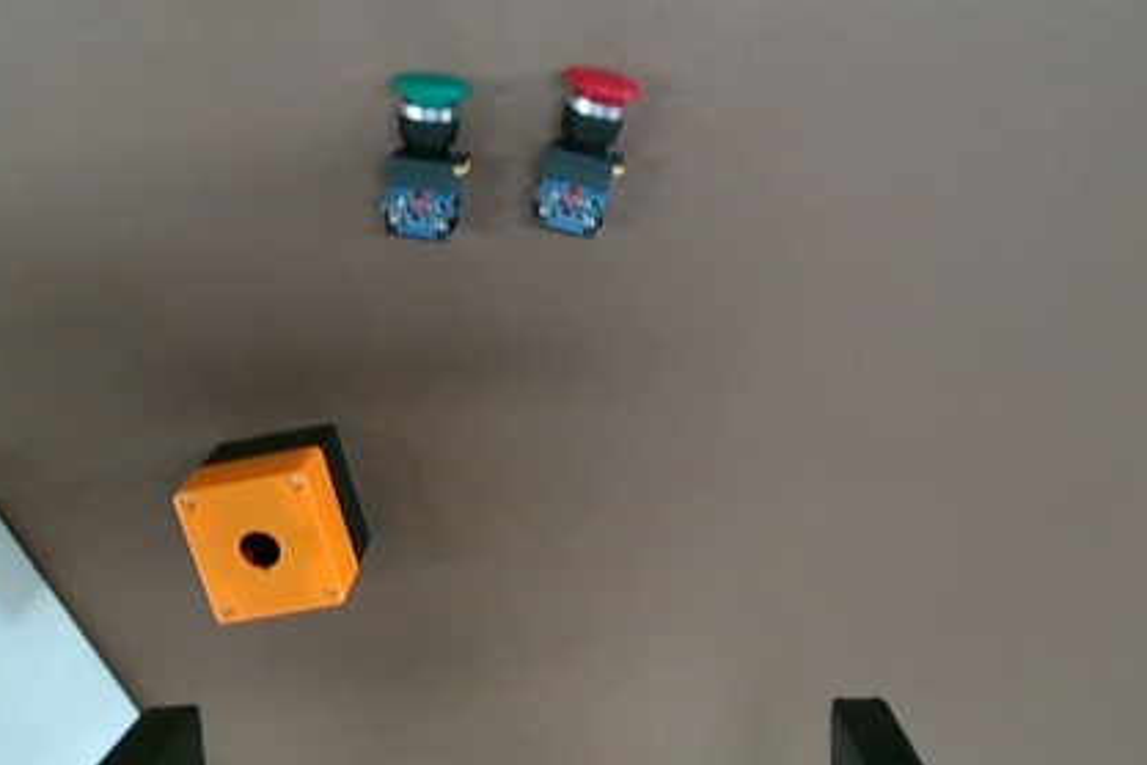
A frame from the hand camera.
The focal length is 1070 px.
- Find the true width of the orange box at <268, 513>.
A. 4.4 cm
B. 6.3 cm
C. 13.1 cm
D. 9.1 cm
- D
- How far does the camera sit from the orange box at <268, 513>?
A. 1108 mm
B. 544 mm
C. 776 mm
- B
